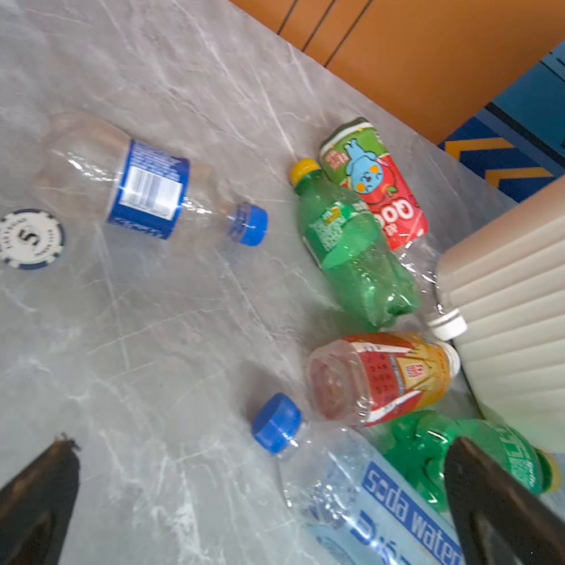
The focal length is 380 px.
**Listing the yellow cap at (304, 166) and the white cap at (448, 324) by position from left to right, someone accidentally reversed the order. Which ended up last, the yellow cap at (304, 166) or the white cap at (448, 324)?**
The yellow cap.

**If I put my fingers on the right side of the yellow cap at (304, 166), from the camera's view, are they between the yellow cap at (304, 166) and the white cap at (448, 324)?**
Yes.

